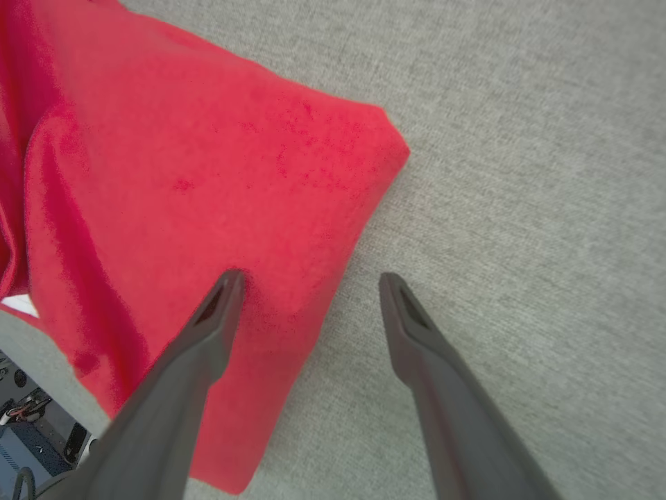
camera-nearest of the spot at pixel (431, 397) and the spot at pixel (554, 235): The spot at pixel (431, 397).
line length the spot at pixel (492, 383) to the spot at pixel (490, 381): 0.1 centimeters.
the spot at pixel (490, 381) depth estimate: 12.5 centimeters.
the spot at pixel (554, 235)–the spot at pixel (660, 320) distance: 4.1 centimeters.
the spot at pixel (660, 320) z distance from camera: 11.5 centimeters.
